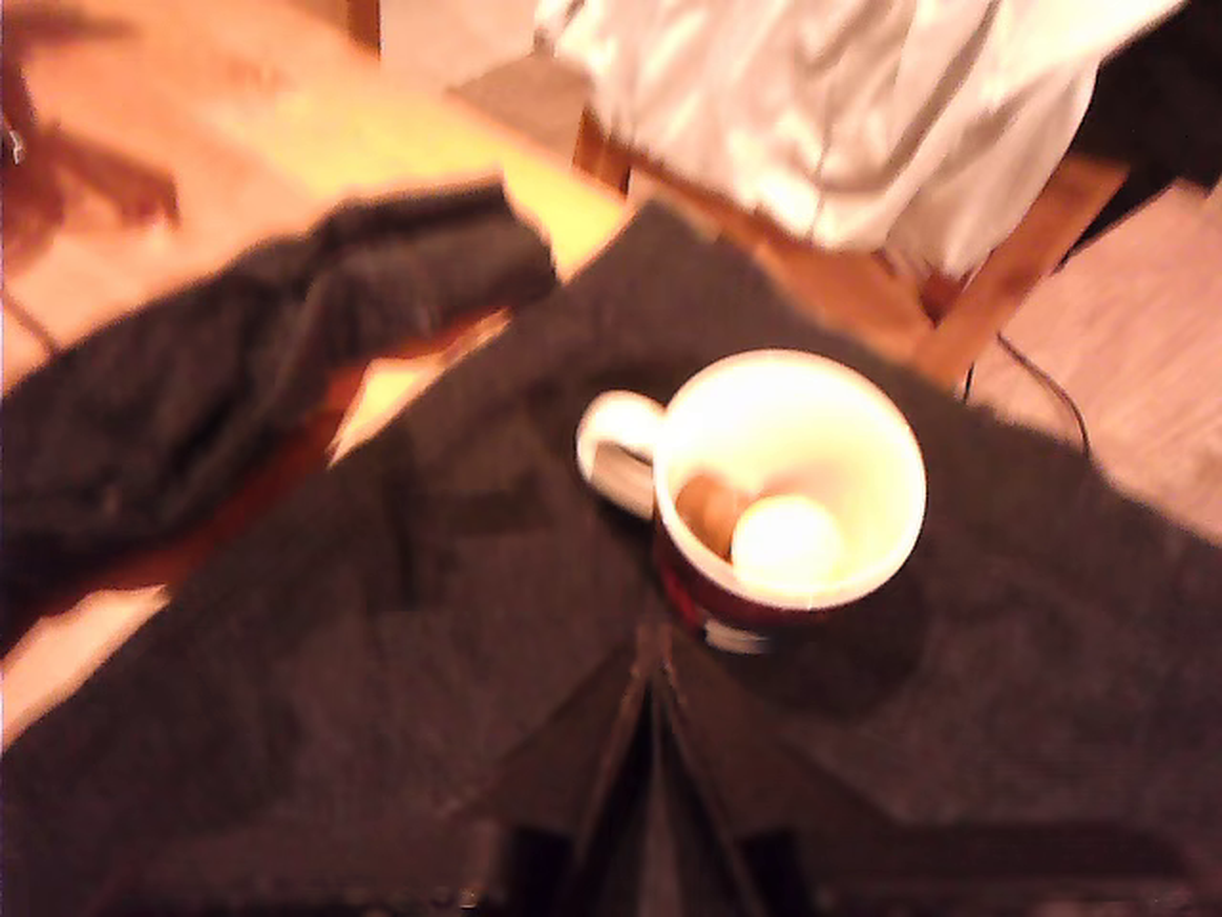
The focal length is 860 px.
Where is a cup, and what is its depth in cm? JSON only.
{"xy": [774, 421], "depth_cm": 29.4}
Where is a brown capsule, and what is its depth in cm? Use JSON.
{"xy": [711, 507], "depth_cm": 30.8}
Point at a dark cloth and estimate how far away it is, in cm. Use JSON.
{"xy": [142, 425], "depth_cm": 31.6}
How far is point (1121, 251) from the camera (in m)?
1.442
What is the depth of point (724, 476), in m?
0.317
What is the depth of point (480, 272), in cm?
36.4
